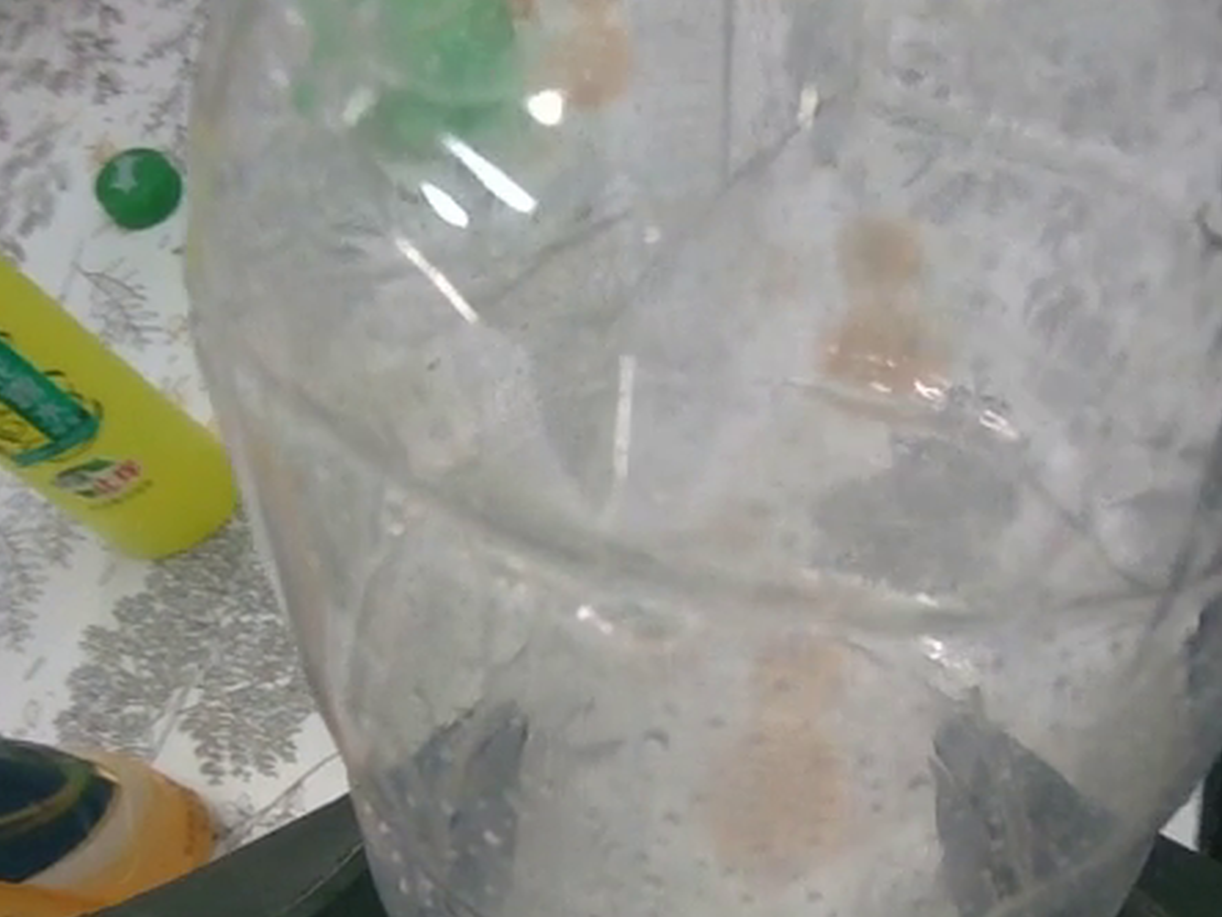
Is the green cap at (136, 188) less wide than 15 mm? True or false? Answer: false
Which is it in the photo: is the green cap at (136, 188) up or down from the yellow bottle? Answer: up
